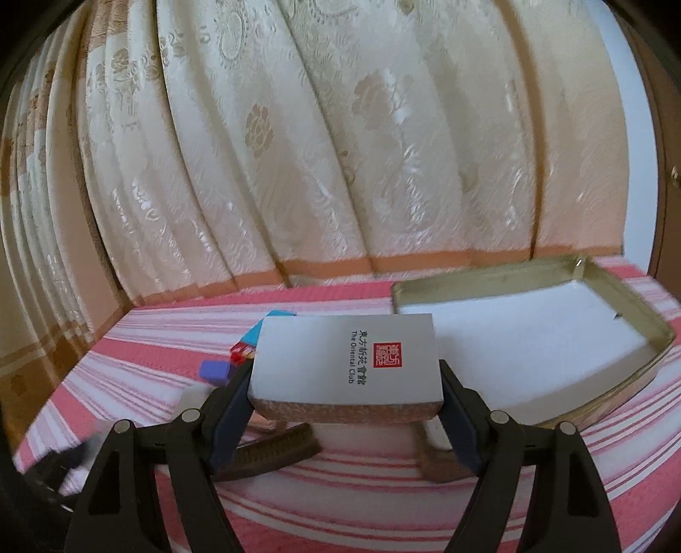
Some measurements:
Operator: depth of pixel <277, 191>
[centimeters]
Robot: Estimated at 37.2 cm.
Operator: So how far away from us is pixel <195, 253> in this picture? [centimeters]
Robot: 42.3 cm from the camera.
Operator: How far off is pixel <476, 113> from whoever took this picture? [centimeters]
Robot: Its depth is about 26.0 cm.
